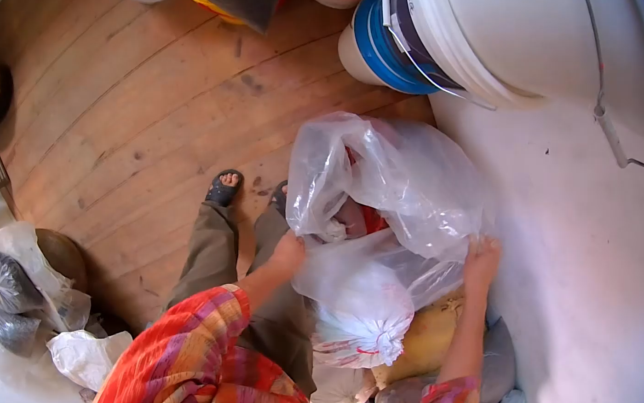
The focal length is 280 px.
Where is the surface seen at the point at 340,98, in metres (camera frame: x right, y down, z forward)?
(0.078, -0.392, 1.037)

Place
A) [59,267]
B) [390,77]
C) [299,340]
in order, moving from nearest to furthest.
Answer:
[299,340] → [390,77] → [59,267]

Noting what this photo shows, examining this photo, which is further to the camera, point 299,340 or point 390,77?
point 390,77

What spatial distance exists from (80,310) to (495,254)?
58.13 inches

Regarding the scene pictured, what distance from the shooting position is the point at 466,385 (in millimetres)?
330

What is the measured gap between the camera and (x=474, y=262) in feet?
1.517

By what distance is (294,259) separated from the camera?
0.527m

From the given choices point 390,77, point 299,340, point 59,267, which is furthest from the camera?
point 59,267

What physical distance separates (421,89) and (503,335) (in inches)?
40.58

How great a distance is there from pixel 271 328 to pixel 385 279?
0.346m

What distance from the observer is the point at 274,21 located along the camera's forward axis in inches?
33.98

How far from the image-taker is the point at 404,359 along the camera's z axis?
3.062 feet

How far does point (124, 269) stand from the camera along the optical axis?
1127 millimetres

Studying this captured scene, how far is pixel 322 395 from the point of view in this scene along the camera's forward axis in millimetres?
925

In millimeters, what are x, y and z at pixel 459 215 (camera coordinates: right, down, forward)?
(287, 22, 539)

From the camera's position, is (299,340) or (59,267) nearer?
(299,340)

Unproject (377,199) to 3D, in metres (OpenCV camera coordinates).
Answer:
(0.133, -0.005, 0.672)

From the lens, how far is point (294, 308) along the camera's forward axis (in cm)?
62.3

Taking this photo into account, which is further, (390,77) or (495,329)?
(495,329)

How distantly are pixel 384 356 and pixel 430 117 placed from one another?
0.887 meters

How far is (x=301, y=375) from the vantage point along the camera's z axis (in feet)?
1.647

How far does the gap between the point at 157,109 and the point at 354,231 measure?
85.6 cm

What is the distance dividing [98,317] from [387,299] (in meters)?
1.434
